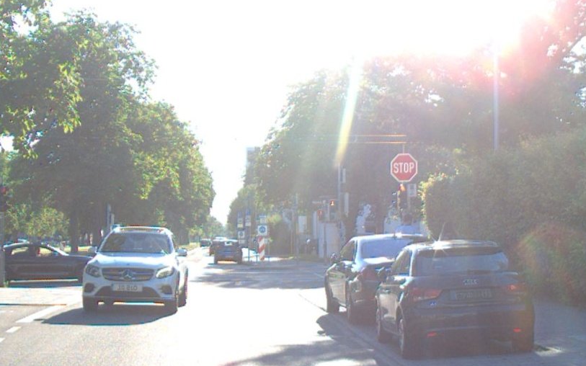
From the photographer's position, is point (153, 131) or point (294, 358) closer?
point (294, 358)

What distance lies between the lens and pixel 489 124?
3269 centimetres

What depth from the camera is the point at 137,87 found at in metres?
79.0

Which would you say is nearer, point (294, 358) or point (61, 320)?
point (294, 358)

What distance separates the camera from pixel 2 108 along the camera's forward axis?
29.1m

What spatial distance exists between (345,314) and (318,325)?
2.25 m

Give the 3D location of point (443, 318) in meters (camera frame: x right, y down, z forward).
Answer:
(1.84, 1.58, 14.14)

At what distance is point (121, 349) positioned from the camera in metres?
16.0

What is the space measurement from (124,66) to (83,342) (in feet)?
198

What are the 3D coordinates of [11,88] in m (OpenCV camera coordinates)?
(-6.97, -2.22, 29.01)

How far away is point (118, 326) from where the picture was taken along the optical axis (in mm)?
19700

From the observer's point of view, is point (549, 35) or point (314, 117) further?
point (314, 117)

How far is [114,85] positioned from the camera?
66.6 meters

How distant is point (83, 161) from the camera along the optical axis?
2541 inches

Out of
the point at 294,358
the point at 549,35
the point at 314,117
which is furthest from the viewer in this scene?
the point at 314,117

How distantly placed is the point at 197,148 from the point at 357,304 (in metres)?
59.0

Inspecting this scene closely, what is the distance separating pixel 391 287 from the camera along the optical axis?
15953 mm

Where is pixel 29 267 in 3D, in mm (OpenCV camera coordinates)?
(-9197, 2824, 40539)

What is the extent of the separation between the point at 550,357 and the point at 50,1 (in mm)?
16961

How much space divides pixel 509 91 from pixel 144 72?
4877 cm

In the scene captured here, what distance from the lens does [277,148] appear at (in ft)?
262

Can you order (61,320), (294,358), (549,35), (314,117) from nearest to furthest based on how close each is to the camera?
(294,358) < (61,320) < (549,35) < (314,117)

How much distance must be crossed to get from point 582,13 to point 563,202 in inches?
537
